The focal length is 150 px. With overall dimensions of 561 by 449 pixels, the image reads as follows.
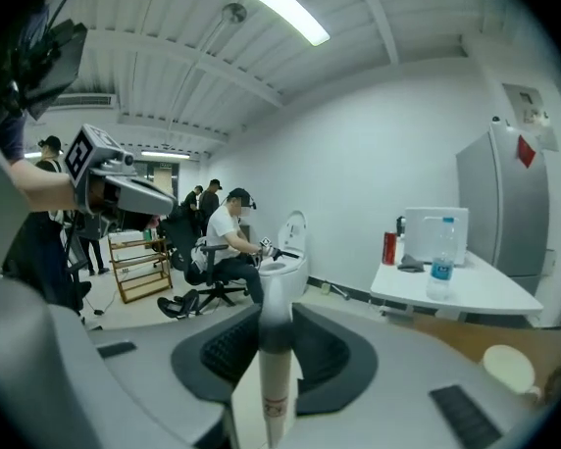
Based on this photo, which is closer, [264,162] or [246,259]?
[246,259]

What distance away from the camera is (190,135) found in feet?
8.642

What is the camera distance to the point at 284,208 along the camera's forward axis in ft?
7.041

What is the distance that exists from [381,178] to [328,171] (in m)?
0.601

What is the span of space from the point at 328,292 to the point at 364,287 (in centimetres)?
43.6

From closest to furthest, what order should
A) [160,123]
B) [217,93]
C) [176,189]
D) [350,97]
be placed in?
[350,97] < [217,93] < [160,123] < [176,189]

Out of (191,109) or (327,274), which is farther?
(191,109)

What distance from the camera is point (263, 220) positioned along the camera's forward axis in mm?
2494

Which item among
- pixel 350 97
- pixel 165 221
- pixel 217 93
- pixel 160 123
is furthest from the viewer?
pixel 160 123

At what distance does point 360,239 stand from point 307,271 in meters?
0.683

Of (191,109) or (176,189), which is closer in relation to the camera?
(191,109)

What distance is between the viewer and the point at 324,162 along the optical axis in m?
1.670

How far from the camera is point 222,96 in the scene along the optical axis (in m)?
1.899

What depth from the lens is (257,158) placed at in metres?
2.521

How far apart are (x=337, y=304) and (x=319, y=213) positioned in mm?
1073

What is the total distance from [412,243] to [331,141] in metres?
1.480

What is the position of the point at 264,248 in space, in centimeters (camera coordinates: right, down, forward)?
(-14.5, 21.5, 130.4)

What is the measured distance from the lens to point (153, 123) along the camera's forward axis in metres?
1.996

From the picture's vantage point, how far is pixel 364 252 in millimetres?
1424

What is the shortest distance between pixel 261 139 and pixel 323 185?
1.530 metres

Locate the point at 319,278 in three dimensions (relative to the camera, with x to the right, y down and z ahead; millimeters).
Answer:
(504, 704, 1820)

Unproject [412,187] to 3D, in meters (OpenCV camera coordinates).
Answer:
(1.186, -0.334, 1.062)

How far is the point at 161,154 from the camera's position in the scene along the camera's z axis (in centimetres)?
277.3
